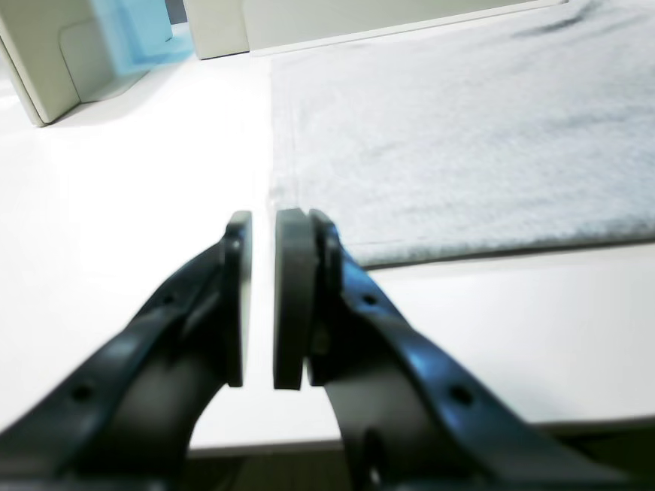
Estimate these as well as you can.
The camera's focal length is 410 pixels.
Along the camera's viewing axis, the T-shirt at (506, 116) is 0.36 m out.
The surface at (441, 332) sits 0.19 m from the camera.
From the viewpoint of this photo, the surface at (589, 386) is 0.17 m away.
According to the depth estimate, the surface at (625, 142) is 0.30 m from the camera.
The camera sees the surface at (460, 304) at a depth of 0.20 m.
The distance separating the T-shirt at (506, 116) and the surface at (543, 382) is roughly 0.25 m.
